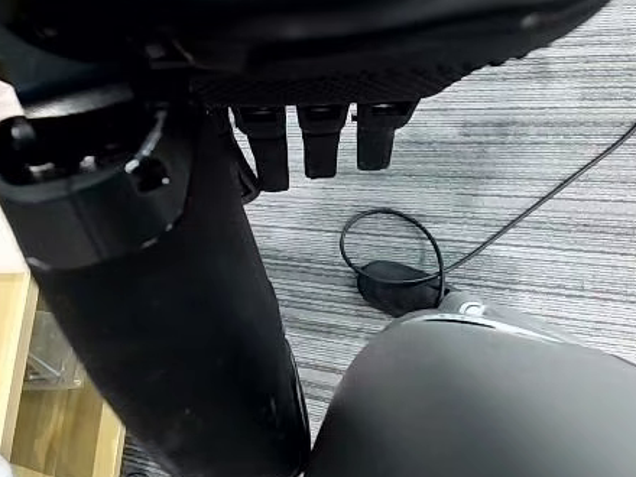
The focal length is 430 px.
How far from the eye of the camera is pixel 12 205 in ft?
0.18

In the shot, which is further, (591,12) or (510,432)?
(510,432)

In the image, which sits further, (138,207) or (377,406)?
(377,406)

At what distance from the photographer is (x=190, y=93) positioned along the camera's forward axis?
0.210 ft

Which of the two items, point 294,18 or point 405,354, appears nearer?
point 294,18

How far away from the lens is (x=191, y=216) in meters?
0.07

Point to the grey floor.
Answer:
(565, 67)

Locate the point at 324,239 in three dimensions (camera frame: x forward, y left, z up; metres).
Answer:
(0.622, -0.009, 0.000)

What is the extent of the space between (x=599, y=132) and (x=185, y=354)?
2.093ft

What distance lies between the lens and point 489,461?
2.90 inches

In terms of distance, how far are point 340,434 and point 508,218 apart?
1.796 ft

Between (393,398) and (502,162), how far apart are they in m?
0.56

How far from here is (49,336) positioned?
0.51 metres

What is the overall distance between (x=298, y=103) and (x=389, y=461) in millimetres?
66

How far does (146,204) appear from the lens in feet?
0.20

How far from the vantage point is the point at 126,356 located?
71 millimetres

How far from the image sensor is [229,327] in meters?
0.08

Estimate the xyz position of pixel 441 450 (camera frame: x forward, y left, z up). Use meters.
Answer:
(0.079, -0.021, -0.036)
